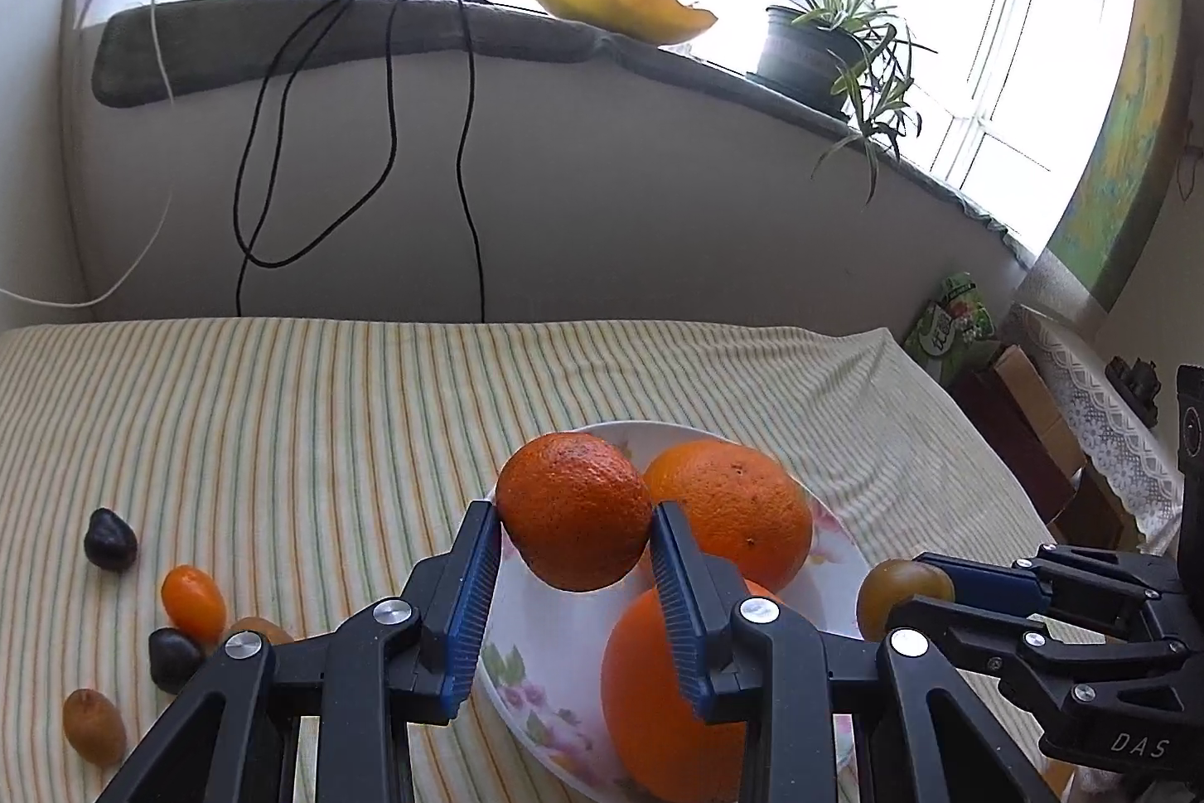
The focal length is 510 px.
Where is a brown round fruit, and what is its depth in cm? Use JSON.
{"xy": [569, 497], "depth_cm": 10.6}
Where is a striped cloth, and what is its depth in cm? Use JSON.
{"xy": [297, 460], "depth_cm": 20.5}
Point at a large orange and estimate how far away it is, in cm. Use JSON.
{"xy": [749, 512], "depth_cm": 17.0}
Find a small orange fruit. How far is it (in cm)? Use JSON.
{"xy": [192, 598], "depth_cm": 12.9}
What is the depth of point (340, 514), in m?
0.19
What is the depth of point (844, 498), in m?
0.28
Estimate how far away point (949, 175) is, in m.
1.56
